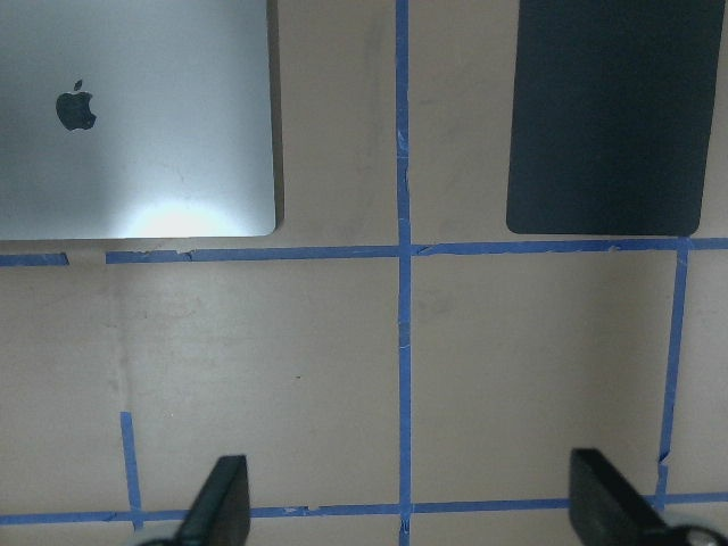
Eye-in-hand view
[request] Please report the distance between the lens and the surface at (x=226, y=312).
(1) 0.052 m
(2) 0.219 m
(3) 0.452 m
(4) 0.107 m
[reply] (3) 0.452 m
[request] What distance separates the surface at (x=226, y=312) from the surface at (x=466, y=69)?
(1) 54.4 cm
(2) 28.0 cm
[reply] (2) 28.0 cm
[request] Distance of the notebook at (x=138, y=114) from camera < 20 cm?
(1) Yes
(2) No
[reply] (2) No
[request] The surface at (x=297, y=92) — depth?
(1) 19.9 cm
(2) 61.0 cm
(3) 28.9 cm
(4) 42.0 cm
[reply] (4) 42.0 cm
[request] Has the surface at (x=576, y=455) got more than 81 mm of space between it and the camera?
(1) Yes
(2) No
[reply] (1) Yes
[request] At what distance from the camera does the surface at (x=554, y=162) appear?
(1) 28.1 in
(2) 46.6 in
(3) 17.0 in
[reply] (3) 17.0 in
